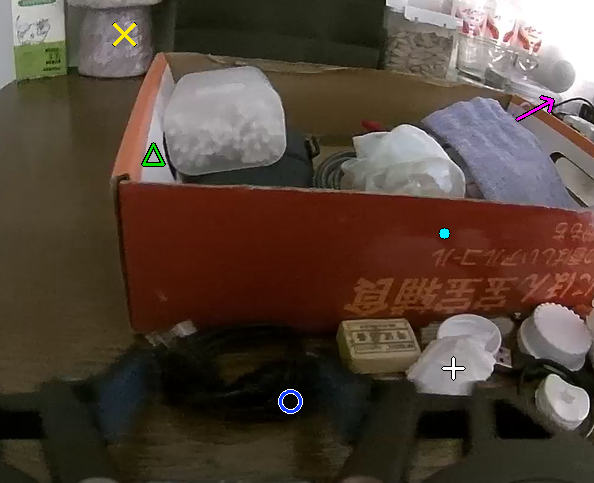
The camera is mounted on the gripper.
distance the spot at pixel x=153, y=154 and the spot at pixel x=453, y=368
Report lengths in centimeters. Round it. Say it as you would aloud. fifteen centimetres
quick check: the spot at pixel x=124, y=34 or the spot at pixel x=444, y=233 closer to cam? the spot at pixel x=444, y=233
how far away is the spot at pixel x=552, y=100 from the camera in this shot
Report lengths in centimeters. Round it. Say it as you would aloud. fifty-eight centimetres
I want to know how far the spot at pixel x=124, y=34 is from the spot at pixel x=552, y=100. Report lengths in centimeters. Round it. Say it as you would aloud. sixty-one centimetres
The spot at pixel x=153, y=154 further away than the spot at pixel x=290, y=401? yep
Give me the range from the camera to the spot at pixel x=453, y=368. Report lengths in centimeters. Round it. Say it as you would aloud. sixteen centimetres
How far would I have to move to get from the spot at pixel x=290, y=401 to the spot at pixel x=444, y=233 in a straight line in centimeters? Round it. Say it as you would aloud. nine centimetres
